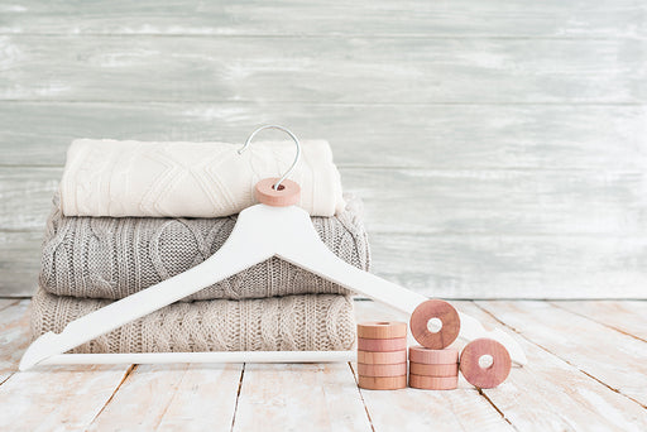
the gray knit sweater at (178, 252) distance from viewpoint - 95.2 cm
the white wooden hanger camera range - 90.9 cm
the white knit sweater at (191, 177) range from camera - 94.8 cm
the white knit sweater at (191, 177) to the white wooden hanger at (228, 262) straight line - 9.3 cm
the stack of folded sweater at (183, 229) camera distance - 95.9 cm
